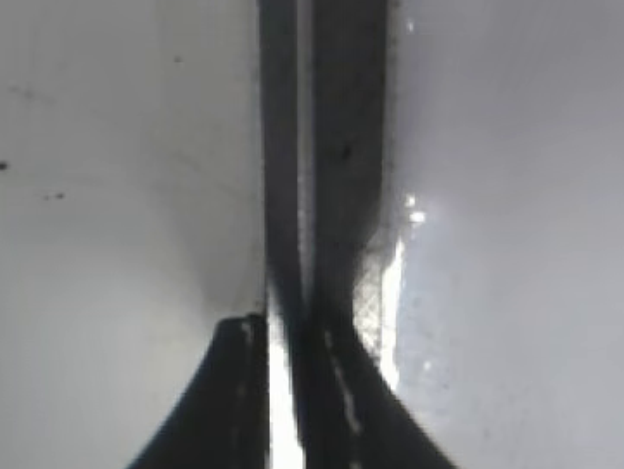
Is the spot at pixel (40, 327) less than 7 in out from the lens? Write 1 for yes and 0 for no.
1
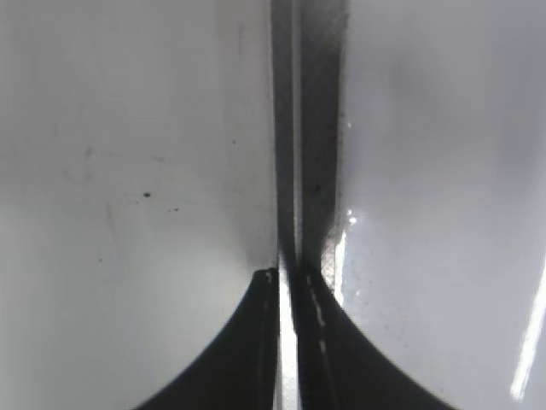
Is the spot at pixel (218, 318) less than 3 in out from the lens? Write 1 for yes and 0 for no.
0
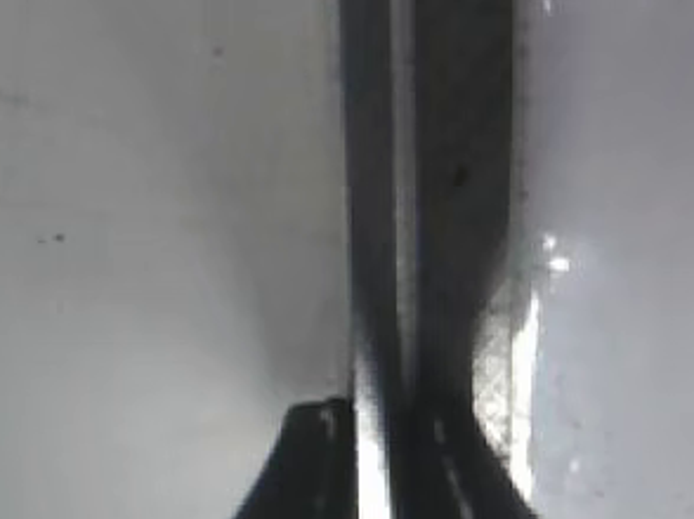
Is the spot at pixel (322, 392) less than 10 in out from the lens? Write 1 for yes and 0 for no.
1
